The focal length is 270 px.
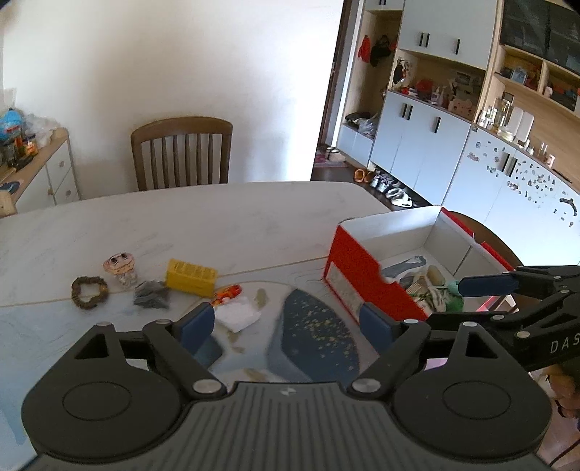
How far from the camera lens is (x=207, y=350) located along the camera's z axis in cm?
31.1

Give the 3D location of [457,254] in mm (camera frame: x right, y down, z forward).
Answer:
(341, 27, 474)

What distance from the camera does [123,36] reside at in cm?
70.9

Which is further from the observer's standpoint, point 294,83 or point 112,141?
point 294,83

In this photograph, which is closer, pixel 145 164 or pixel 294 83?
pixel 145 164

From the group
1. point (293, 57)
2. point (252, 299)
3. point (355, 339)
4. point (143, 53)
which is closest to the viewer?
point (355, 339)

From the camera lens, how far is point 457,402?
0.046m

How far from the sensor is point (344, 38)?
243.4cm

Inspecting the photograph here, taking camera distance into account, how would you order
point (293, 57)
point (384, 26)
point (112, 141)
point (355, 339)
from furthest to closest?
point (384, 26) > point (293, 57) > point (112, 141) > point (355, 339)

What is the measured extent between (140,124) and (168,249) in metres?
0.890

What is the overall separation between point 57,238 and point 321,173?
99.30 inches

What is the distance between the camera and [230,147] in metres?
1.264

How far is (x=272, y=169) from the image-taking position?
144.0 cm

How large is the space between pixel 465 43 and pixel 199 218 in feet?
7.524

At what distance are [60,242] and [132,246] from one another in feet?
0.572

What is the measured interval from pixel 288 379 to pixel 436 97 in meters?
2.711

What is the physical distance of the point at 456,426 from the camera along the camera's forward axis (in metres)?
0.039

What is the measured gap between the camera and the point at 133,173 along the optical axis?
1110mm

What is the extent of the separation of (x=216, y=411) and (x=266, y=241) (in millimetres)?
449

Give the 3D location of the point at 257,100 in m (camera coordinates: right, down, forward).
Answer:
(-0.146, -0.666, 1.164)

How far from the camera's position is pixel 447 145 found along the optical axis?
5.971ft

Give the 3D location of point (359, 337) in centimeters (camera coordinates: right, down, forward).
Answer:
(9.9, 13.6, 35.8)

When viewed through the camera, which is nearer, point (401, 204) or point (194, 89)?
point (194, 89)
